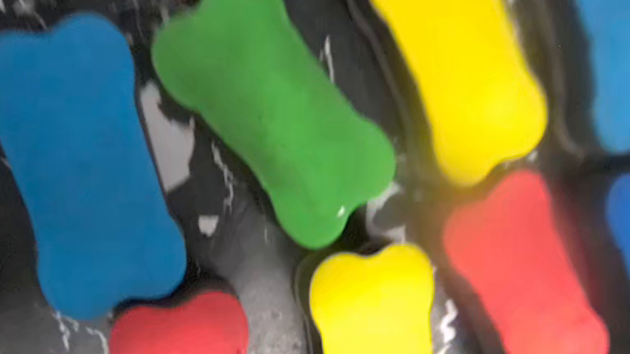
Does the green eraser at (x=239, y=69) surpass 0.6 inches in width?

Yes

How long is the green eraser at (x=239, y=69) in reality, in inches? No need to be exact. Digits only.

3

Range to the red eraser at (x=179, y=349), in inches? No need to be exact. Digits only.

6

